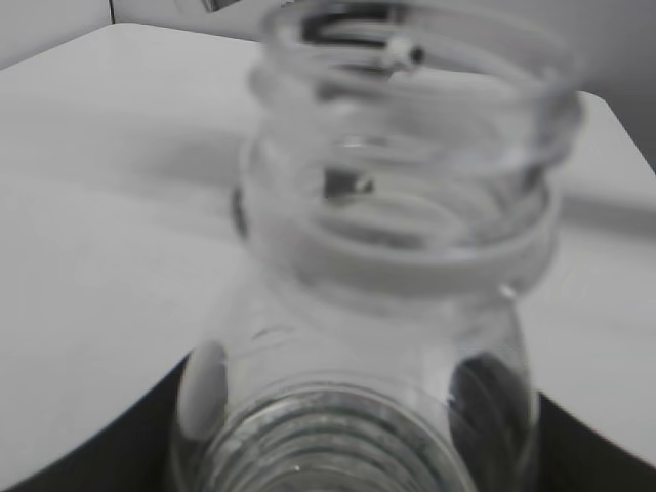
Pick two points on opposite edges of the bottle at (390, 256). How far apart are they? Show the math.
Actual span ≈ 17.6 cm
Edge pixels: (242, 238), (540, 275)
Span in pixels = √((540 - 242)² + (275 - 238)²) = 300 px
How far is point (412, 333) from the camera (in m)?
0.25
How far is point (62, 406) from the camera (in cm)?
20.0
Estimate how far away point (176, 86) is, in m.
0.47
